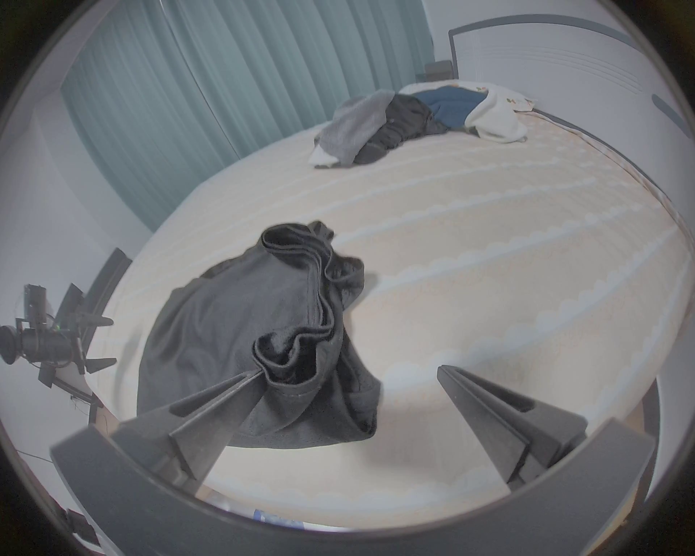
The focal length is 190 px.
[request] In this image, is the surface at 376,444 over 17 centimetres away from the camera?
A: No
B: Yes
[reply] A
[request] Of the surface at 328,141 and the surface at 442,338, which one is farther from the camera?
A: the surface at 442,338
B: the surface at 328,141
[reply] B
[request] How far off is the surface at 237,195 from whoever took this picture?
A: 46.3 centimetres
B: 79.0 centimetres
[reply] A
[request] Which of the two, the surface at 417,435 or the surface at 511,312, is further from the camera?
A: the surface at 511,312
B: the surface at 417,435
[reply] A
